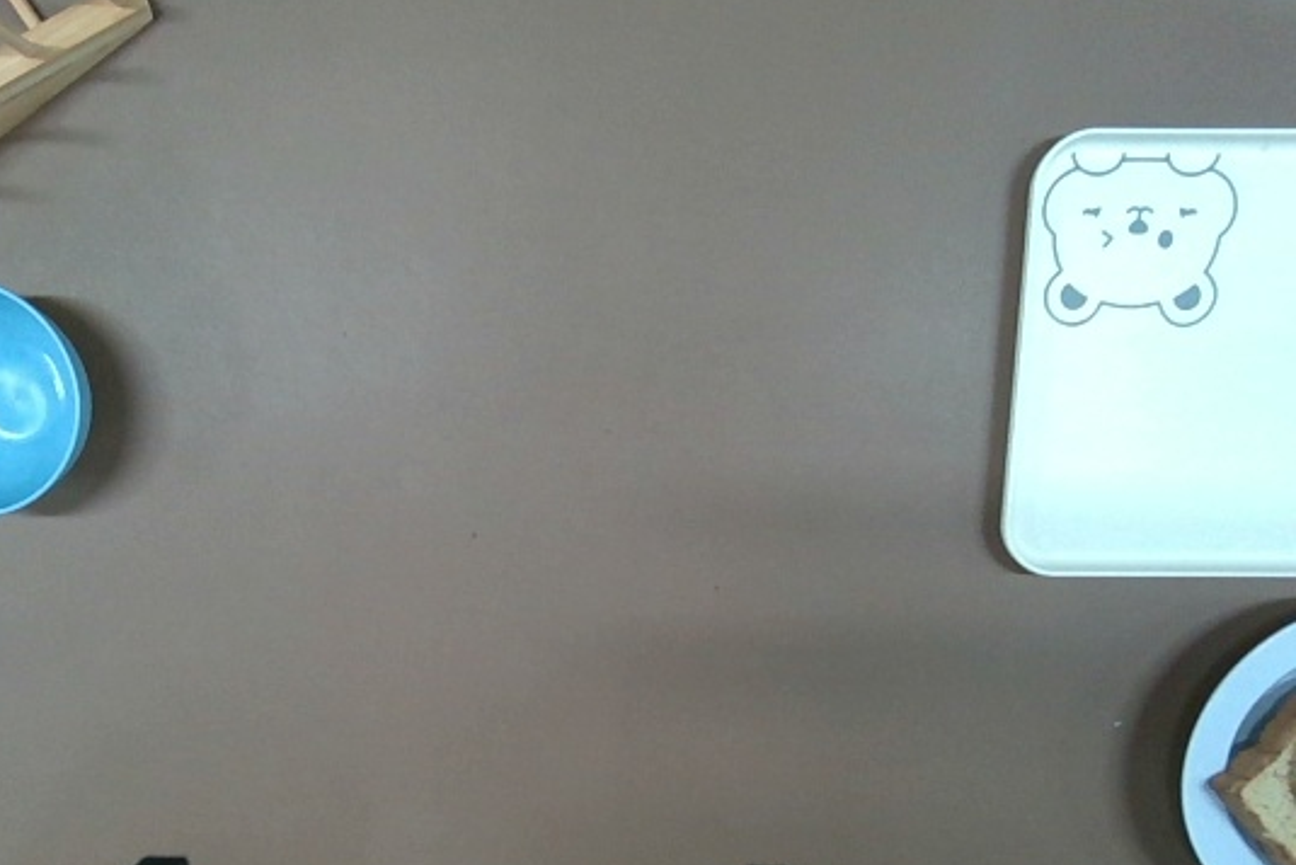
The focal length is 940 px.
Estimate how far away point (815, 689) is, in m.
0.61
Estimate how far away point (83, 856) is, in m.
0.63
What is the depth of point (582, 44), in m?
0.55
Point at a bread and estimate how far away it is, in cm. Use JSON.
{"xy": [1256, 788], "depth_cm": 57.0}
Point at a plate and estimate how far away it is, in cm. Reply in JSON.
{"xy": [1260, 682], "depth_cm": 58.0}
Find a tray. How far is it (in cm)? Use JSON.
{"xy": [1154, 388], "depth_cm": 57.7}
